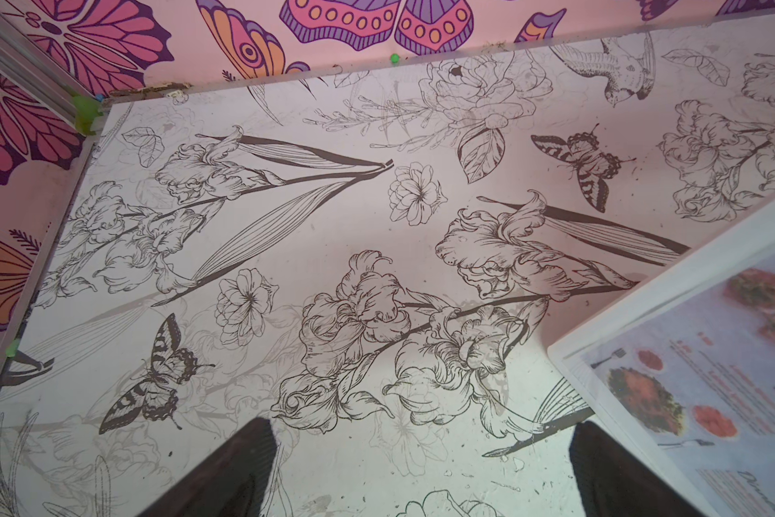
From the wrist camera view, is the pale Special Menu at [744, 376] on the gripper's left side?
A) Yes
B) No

B

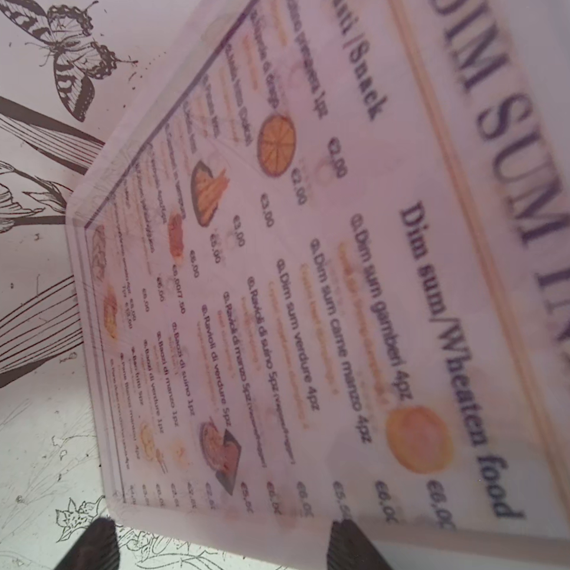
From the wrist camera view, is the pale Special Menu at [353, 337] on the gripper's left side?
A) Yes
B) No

B

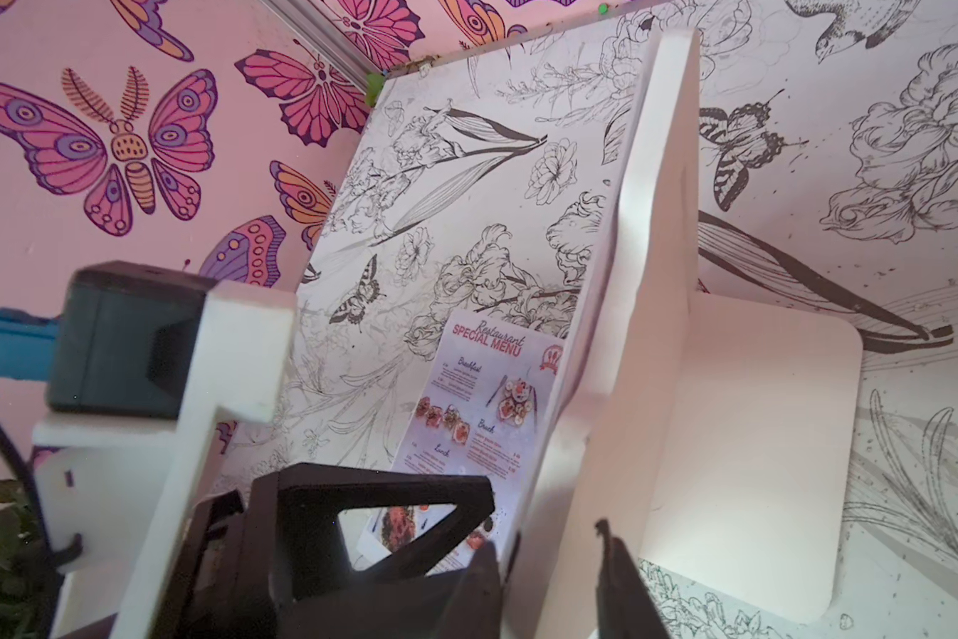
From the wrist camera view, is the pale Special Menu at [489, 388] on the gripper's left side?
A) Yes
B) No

A

